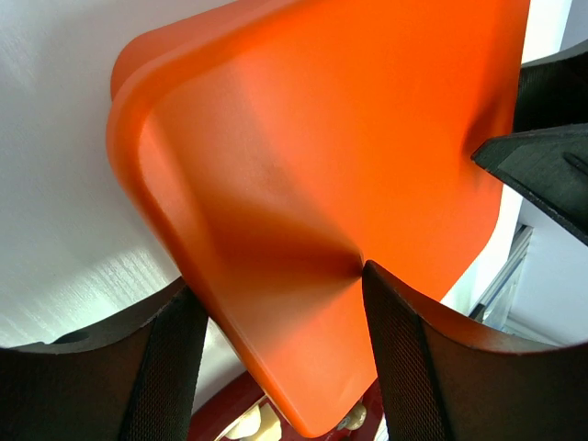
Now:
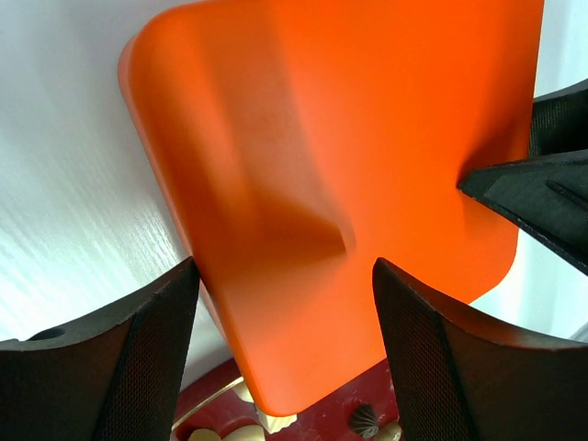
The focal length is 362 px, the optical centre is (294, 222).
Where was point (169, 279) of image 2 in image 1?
on the gripper
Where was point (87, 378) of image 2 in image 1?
on the gripper
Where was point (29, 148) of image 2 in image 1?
out of view
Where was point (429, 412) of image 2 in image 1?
on the gripper
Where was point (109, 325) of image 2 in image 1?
on the gripper
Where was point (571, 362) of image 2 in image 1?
on the gripper
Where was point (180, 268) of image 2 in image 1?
on the gripper
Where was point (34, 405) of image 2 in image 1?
on the gripper
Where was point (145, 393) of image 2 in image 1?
on the gripper
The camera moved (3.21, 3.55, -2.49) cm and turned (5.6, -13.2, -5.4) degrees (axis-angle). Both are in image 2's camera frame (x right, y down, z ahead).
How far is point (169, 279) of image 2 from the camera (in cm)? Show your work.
Match in image 1: it moves with the camera, so can't triangulate
Estimated depth: about 11.6 cm
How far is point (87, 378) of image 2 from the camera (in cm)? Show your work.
Match in image 1: it moves with the camera, so can't triangulate
Estimated depth: about 6.5 cm
